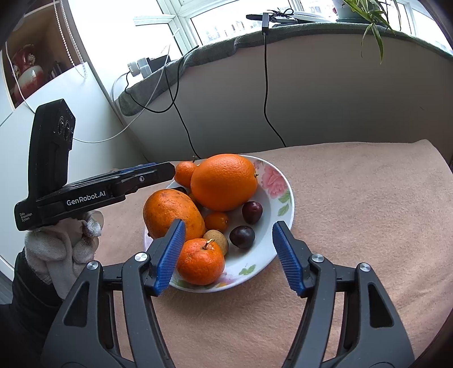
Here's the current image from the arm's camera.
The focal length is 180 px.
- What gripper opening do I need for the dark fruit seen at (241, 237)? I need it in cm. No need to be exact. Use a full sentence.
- Measured across, the dark fruit seen at (241, 237) comes to 2 centimeters.
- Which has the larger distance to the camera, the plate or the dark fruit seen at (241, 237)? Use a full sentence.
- Depth comparison of the plate and the dark fruit seen at (241, 237): the farther is the plate.
